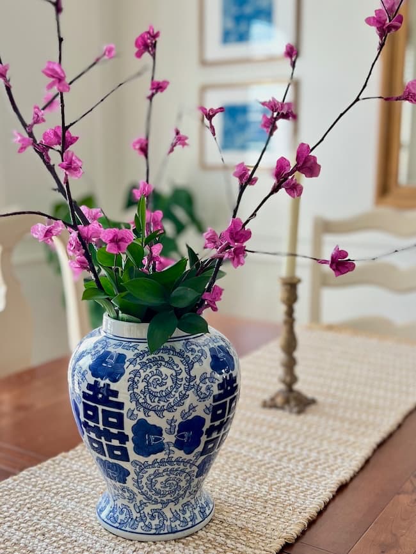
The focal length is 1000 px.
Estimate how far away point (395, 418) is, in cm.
186.4
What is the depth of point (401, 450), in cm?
173.5
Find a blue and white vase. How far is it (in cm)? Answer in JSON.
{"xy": [153, 424], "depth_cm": 135.8}
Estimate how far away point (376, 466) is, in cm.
167.0
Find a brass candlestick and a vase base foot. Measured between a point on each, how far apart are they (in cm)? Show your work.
Brass candlestick: pixel (288, 359), depth ≈ 194.6 cm
Vase base foot: pixel (154, 533), depth ≈ 141.3 cm
Difference in the image plane ≈ 30.8 cm
Depth difference = 194.6 − 141.3 = 53.3 cm
Straight-line distance = √(difference in the image plane² + depth difference²) = √(30.8² + 53.3²) = 61.6 cm
